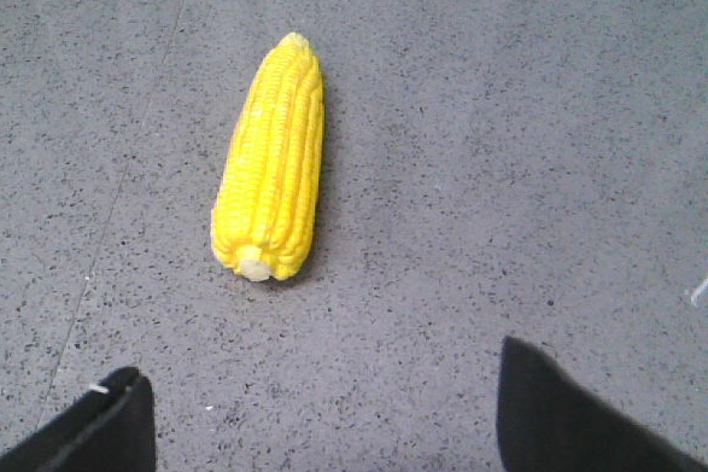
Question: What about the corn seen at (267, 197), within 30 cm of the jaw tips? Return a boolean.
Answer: True

